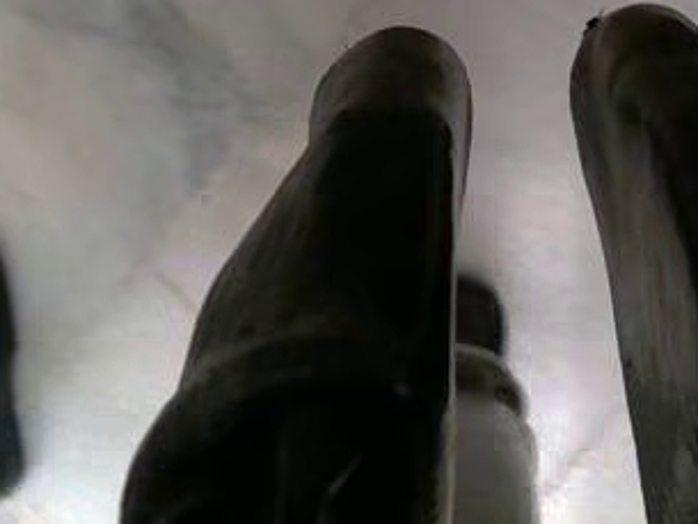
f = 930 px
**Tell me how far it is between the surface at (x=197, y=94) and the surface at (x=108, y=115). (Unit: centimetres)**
Looks like 6.6cm.

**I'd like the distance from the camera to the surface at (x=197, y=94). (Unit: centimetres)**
Close to 67.0cm.

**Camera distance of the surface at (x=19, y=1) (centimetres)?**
68.1cm from the camera.

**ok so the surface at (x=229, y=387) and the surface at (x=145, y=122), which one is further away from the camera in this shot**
The surface at (x=145, y=122), it's more distant.

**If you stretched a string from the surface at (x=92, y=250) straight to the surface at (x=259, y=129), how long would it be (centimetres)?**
Roughly 14.7cm in a straight line.

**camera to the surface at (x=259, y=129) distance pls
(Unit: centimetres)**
Roughly 66.6cm.

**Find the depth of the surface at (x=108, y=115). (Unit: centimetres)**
I'd say 68.0cm.

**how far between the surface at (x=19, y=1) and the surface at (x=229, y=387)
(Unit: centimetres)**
roughly 66.5cm

